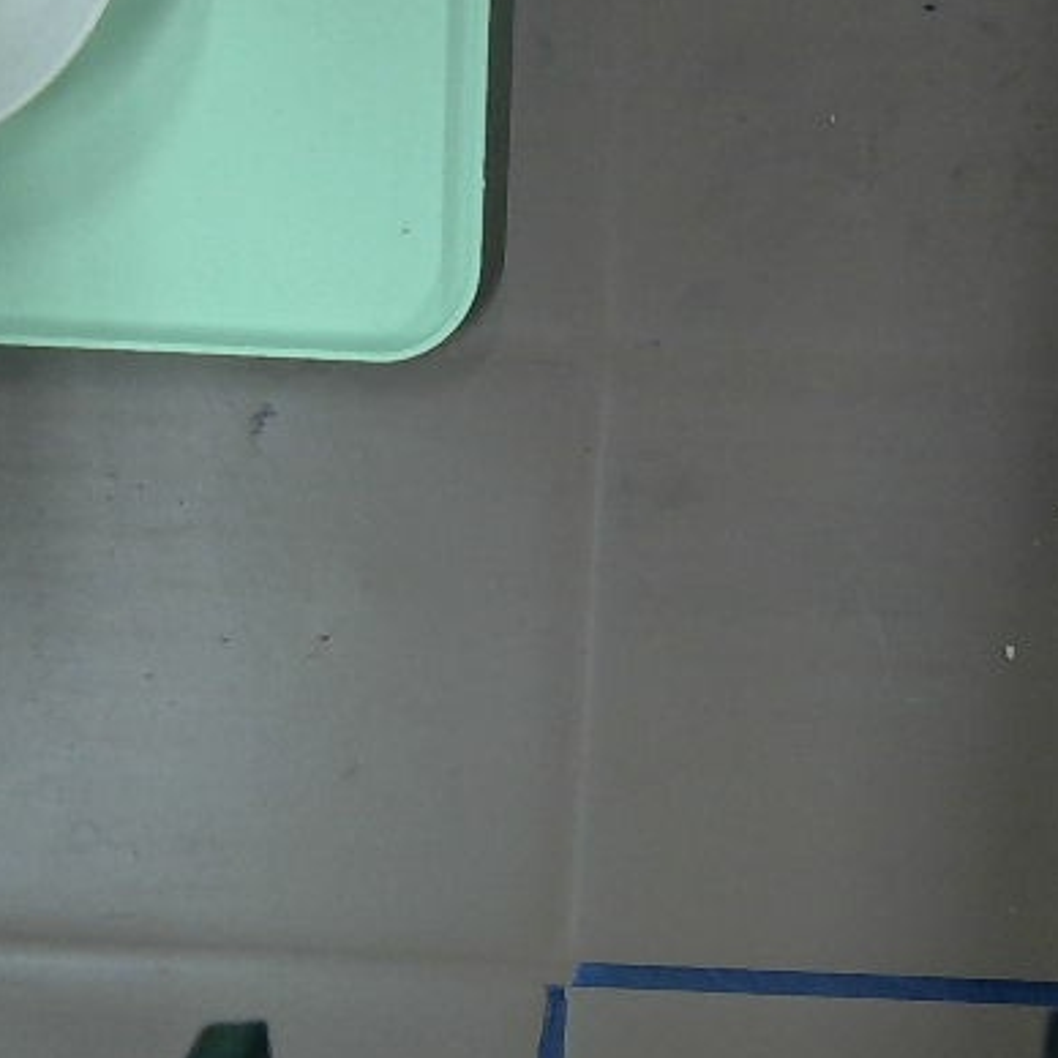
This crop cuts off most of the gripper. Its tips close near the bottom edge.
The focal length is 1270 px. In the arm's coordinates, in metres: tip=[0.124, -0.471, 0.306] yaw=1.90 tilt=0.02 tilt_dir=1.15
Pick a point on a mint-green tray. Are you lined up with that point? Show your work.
Mint-green tray: at (252, 173)
Where the gripper would land: (586, 654)
Offset right in the picture ~ -0.110 m
Offset up in the picture ~ 0.172 m
Picture right, in the arm's axes = (cos(yaw), sin(yaw)) = (cos(1.90), sin(1.90)) = (-0.323, 0.946)
Picture up, in the arm's axes = (-sin(yaw), cos(yaw)) = (-0.946, -0.323)
Move = offset right * picture right + offset up * picture up = -0.110 * (-0.323, 0.946) + 0.172 * (-0.946, -0.323) = (-0.127, -0.160) m
Goal = tip + move = (0.124, -0.471) + (-0.127, -0.160) = (-0.003, -0.631) m
Distance to move = sqrt((-0.127)**2 + (-0.160)**2) = 0.204 m
Lined up (within 0.02 m)? 0.204 >= 0.02, so no
